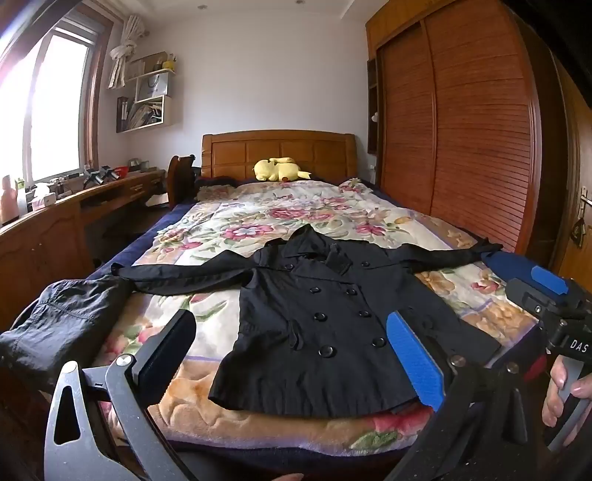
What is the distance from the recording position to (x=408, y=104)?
1179 millimetres

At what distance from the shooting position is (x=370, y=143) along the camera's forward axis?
198.7cm

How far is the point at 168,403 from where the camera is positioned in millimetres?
218

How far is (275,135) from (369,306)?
1.838 meters

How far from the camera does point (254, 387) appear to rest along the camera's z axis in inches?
9.94

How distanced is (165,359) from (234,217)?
1.088m

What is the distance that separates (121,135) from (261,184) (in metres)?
1.517

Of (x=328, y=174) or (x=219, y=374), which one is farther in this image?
(x=328, y=174)

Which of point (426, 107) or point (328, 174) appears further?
point (328, 174)

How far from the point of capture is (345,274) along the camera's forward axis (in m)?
0.599

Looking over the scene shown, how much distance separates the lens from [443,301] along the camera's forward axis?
1.402ft

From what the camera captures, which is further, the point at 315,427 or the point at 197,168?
the point at 197,168

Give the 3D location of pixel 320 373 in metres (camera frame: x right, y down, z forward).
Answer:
(0.044, 0.181, 0.296)

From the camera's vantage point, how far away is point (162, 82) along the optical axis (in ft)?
4.615

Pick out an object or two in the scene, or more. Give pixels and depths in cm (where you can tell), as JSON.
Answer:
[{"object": "crumpled dark grey garment", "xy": [63, 322]}, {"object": "yellow plush toy", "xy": [279, 170], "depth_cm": 177.2}, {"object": "wooden wardrobe", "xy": [463, 122], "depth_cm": 75.2}, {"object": "cluttered desk", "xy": [74, 200]}, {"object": "floral blanket", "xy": [237, 229], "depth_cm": 93.2}, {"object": "black double-breasted coat", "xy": [315, 315], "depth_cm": 43.1}]

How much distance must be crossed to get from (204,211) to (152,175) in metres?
0.956

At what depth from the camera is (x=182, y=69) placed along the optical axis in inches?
59.13

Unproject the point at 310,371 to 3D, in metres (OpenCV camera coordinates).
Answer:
(0.030, 0.179, 0.299)
